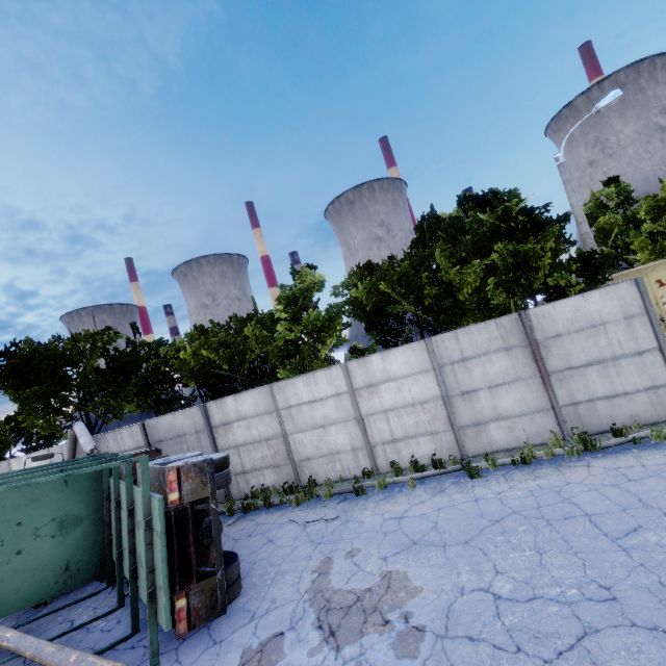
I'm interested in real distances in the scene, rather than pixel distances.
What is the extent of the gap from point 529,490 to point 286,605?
5.52 metres

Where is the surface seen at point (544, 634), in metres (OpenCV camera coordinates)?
(2.64, 3.76, 4.16)

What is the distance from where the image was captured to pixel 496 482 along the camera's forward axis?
8.08 meters

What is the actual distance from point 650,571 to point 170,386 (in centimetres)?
2032

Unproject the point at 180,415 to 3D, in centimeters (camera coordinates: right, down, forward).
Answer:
(-578, 314, 1263)

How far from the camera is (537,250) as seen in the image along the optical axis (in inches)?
430

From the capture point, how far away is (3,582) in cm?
803

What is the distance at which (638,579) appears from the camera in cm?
452

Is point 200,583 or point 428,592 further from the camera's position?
point 200,583

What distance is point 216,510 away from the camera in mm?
6230

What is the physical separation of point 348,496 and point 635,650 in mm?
6837

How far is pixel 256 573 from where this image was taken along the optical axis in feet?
23.9

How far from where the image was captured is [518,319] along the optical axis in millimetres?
9664

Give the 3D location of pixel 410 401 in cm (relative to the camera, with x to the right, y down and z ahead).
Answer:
(241, 212, 1034)

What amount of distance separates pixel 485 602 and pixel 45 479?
6892 mm

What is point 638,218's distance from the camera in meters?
23.8

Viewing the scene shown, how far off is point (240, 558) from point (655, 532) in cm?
819

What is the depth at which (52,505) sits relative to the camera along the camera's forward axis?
8906mm

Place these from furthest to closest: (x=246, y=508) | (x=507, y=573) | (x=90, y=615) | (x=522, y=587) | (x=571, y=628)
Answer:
1. (x=246, y=508)
2. (x=90, y=615)
3. (x=507, y=573)
4. (x=522, y=587)
5. (x=571, y=628)

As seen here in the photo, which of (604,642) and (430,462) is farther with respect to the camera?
(430,462)

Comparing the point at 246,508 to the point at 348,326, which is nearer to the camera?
the point at 246,508

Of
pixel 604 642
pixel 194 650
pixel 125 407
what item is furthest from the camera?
pixel 125 407

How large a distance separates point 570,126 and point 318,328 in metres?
99.1
